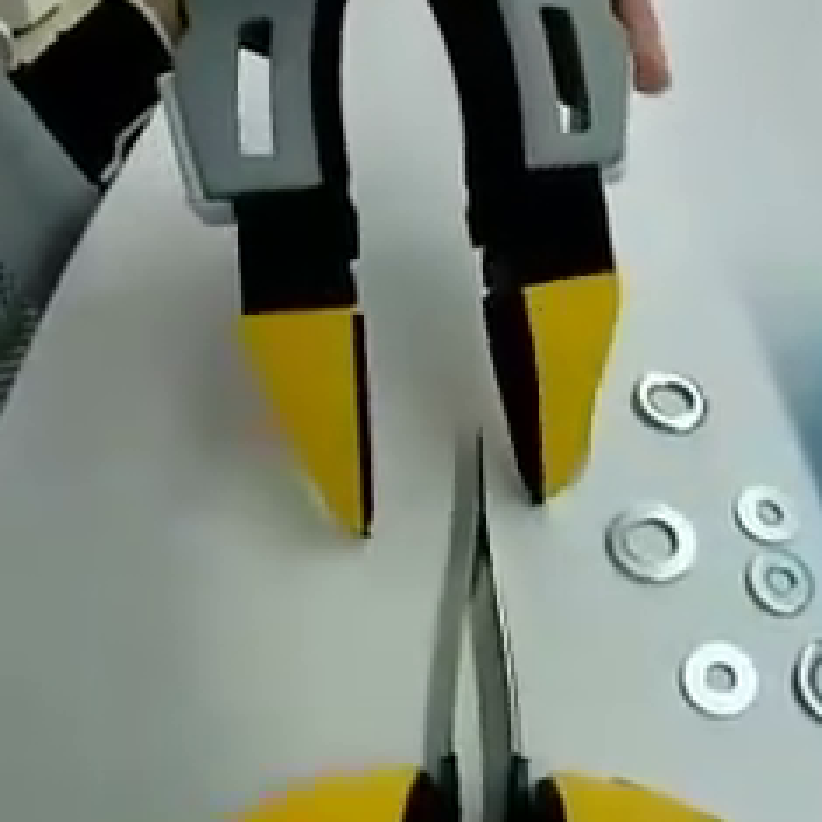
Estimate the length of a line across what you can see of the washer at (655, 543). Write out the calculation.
True span ≈ 2.0 cm
Edges: (606, 543), (694, 543)
Span in the image = 694 − 606 = 88 px
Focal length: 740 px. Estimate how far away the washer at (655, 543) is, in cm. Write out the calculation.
Distance from the camera = focal length × true span ÷ span in the image = 740 × 2.0 ÷ 88 = 16.8 cm
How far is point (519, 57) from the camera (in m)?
0.13
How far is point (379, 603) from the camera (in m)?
0.15
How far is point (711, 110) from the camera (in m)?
0.30
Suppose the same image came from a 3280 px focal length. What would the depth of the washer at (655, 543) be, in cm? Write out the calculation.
Distance from the camera = focal length × true span ÷ span in the image = 3280 × 2.0 ÷ 88 = 74.5 cm
